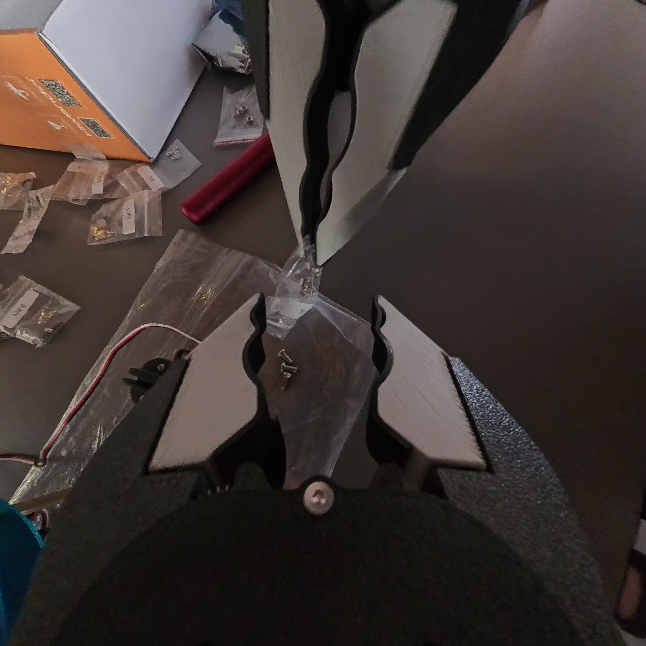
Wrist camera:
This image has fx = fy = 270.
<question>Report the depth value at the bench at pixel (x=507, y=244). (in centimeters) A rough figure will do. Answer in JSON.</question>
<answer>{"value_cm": 16}</answer>
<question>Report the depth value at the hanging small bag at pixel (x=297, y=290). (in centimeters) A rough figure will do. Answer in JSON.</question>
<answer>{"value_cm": 16}</answer>
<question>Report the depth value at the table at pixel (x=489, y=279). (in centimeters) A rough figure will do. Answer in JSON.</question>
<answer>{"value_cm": 16}</answer>
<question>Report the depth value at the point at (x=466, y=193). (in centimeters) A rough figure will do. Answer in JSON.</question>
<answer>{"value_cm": 18}</answer>
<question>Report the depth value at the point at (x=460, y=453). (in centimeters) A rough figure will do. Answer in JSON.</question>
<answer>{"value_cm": 6}</answer>
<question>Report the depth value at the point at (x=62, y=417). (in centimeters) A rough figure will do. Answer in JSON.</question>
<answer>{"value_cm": 18}</answer>
